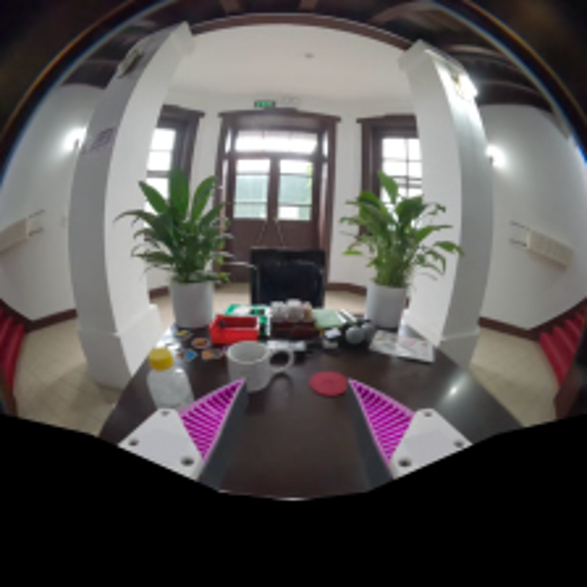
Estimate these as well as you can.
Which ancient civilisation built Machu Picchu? The Inca
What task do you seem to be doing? I seem to be about to handle something on the table, perhaps putting the white mug on the red disc.
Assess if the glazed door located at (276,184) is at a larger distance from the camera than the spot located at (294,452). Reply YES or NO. YES
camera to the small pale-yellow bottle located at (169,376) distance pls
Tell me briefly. 27.9 centimetres or so.
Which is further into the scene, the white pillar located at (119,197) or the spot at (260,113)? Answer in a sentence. That would be the spot at (260,113).
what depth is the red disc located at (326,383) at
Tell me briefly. 49.3 centimetres or so.
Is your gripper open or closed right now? It's open
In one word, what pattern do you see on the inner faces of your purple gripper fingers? Ribbed
